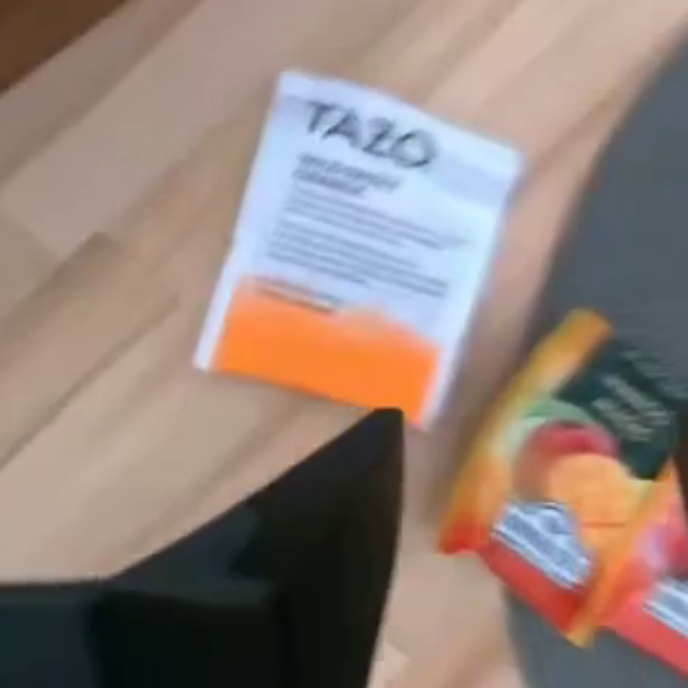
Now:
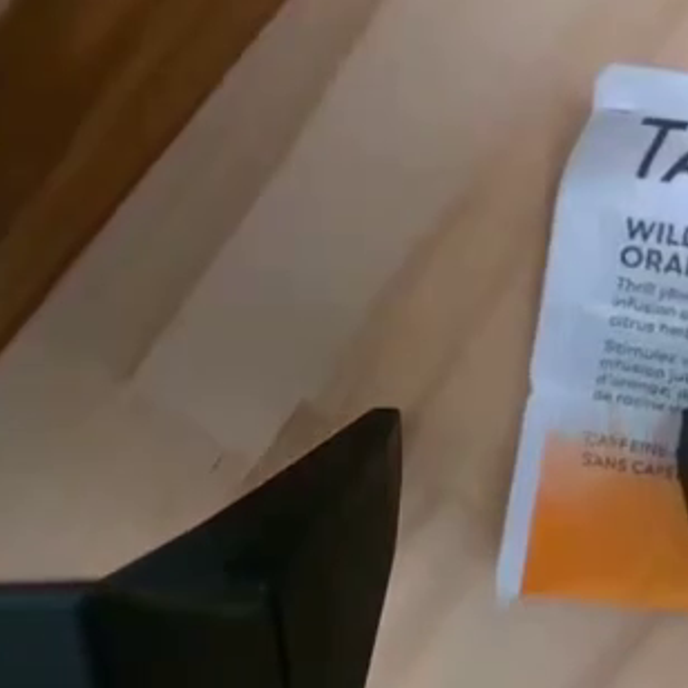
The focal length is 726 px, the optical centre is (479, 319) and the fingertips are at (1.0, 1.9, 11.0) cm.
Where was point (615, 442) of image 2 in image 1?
[280, 284]
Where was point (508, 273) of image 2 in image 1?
[231, 176]
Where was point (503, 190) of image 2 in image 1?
[240, 127]
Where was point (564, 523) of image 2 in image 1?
[244, 331]
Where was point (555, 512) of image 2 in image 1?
[239, 323]
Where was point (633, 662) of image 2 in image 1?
[286, 427]
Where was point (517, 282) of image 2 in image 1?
[235, 178]
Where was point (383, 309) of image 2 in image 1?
[152, 187]
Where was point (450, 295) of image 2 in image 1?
[195, 183]
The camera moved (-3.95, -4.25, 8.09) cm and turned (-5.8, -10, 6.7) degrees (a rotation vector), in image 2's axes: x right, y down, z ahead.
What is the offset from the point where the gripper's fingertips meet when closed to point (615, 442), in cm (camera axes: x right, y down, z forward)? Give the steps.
In image 1: (280, 284)
Lens distortion: small
With the camera's turn undone = (280, 284) rotated by (5.8, 10, -6.7) degrees = (403, 228)
Parallax in y = 228 - 442 = -214 px
Pixels from centre = 228 - 319 = -91 px
Depth = (focal length * move down - pixels from centre * move ahead) / parallax = (726 * (-4.25) - (-91) * 8.09) / (-214) = (-3085.5 - (-736.19)) / (-214) = -2349.31 / (-214) = 11.0 cm
Right of the camera = (x - centre x) * depth / focal length = (615 - 479) * 11.0 / 726 = 2.1 cm
Down from the camera = (y - centre y) * depth / focal length = (442 - 319) * 11.0 / 726 = 1.9 cm
Offset = (right, down, depth) - fingertips = (2.1, 1.9, 11.0) - (1.0, 1.9, 11.0) = (1.1, 0.0, 0.0) cm
Between the fingers? yes
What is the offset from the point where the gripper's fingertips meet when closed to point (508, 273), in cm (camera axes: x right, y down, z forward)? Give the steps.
In image 1: (231, 176)
Lens distortion: small
With the camera's turn undone = (231, 176) rotated by (5.8, 10, -6.7) degrees = (343, 128)
Parallax in x = 343 - 508 = -165 px
Pixels from centre = 343 - 479 = -136 px
Depth = (focal length * move right - pixels from centre * move ahead) / parallax = (726 * (-3.95) - (-136) * 8.09) / (-165) = (-2867.7 - (-1100.24)) / (-165) = -1767.46 / (-165) = 10.7 cm
Right of the camera = (x - centre x) * depth / focal length = (508 - 479) * 10.7 / 726 = 0.4 cm
Down from the camera = (y - centre y) * depth / focal length = (273 - 319) * 10.7 / 726 = -0.7 cm
Offset = (right, down, depth) - fingertips = (0.4, -0.7, 10.7) - (1.0, 1.9, 11.0) = (-0.6, -2.6, -0.3) cm
Between the fingers? no
